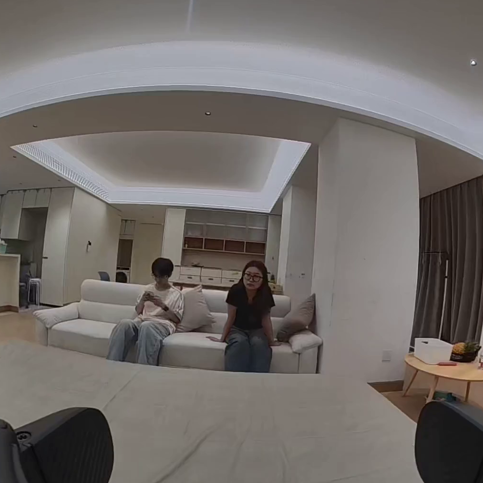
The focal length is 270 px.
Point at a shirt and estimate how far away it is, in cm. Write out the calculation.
Position in the image: (249, 313)
Opposite edges: (229, 305), (269, 311)
Apparent size = √((269 - 229)² + (311 - 305)²) = 40 px
Actual size ≈ 33.6 cm
Depth = focal length × actual size / apparent size = 270 × 33.6 / 40 = 226.8 cm
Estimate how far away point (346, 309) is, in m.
2.061
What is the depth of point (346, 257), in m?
2.048
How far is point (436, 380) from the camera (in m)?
1.445
